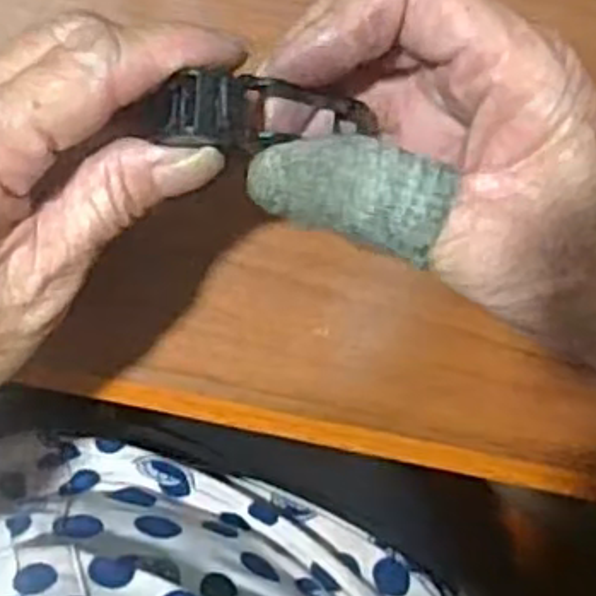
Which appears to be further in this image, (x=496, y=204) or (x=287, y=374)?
(x=287, y=374)

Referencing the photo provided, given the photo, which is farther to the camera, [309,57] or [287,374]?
[287,374]

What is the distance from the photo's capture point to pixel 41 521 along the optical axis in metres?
0.387

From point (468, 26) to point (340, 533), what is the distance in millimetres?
274

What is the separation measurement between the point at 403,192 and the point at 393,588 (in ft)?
0.827

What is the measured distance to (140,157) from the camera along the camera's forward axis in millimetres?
242

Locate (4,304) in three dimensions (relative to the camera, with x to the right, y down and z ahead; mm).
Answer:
(-70, 2, 236)

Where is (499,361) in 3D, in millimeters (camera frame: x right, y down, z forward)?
(74, 23, 384)

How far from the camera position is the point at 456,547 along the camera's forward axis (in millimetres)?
887

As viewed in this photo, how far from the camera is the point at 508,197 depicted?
242 mm

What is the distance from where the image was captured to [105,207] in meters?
0.243

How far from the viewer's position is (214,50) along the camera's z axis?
23.9 centimetres

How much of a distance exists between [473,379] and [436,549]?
1.772 feet

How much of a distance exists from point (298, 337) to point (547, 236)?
142 mm

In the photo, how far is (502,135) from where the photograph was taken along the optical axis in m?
0.240

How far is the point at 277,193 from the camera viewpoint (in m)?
0.242

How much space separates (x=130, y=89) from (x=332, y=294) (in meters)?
0.155

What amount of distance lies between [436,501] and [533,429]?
521 millimetres

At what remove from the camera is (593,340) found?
0.261 metres

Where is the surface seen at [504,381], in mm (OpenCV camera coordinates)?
(76, 31, 385)

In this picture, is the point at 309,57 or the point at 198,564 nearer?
the point at 309,57
